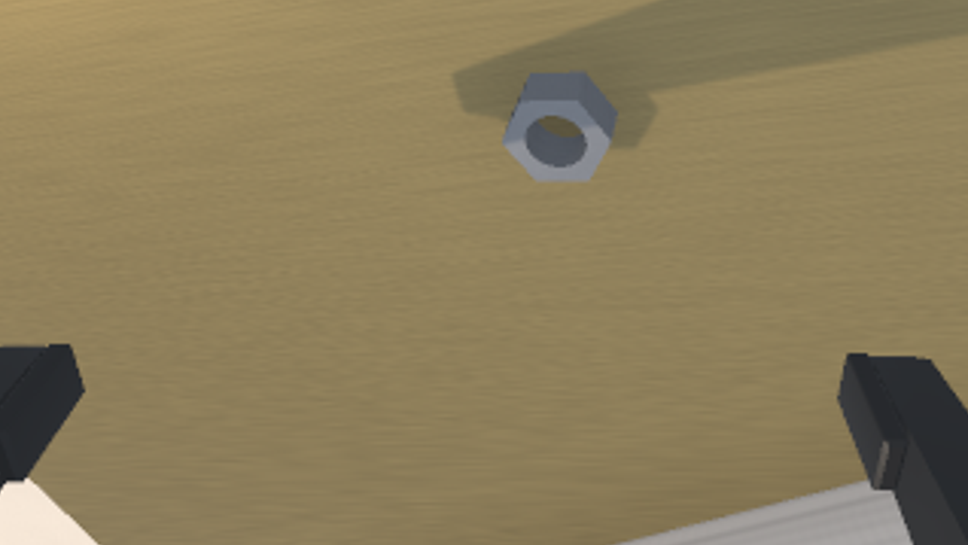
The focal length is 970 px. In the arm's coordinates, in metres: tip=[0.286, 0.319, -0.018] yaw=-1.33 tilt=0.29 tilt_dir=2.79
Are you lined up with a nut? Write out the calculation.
Nut: pixel (552, 147)
Where the gripper would land: (532, 148)
Error right in the picture ≈ 0.003 m
Error up in the picture ≈ 0.002 m
Picture right, in the arm's axes = (cos(yaw), sin(yaw)) = (cos(-1.33), sin(-1.33)) = (0.238, -0.971)
Picture up, in the arm's axes = (-sin(yaw), cos(yaw)) = (0.971, 0.238)
Move = error right * picture right + error up * picture up = 0.003 * (0.238, -0.971) + 0.002 * (0.971, 0.238) = (0.003, -0.002) m
Target = tip + move = (0.286, 0.319) + (0.003, -0.002) = (0.289, 0.317) m
Distance to move = sqrt(0.003^2 + (-0.002)^2) = 0.004 m
Lined up (within 0.02 m)? 0.004 < 0.02, so yes
